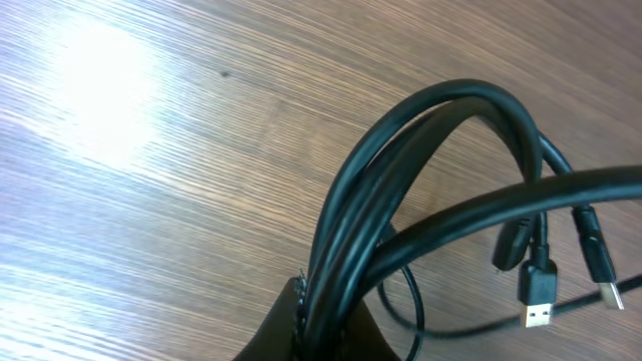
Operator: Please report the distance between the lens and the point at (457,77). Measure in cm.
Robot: 29.2 centimeters
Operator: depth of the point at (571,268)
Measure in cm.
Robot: 31.3 centimeters
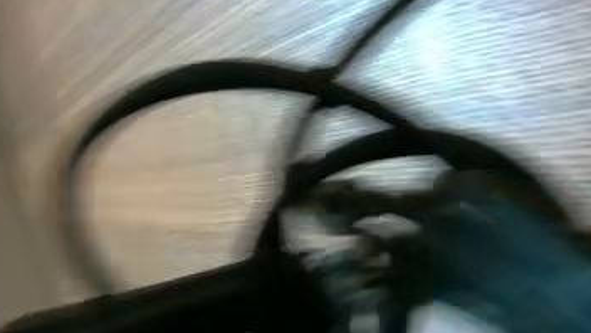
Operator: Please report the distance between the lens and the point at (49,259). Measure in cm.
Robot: 78.7 centimeters
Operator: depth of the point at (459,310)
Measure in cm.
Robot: 24.1 centimeters
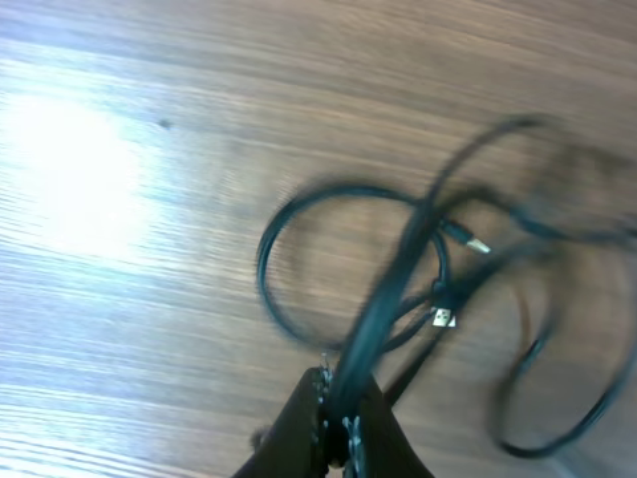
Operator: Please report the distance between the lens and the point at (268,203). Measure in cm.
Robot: 30.1 centimeters
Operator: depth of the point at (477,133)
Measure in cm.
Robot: 31.0 centimeters
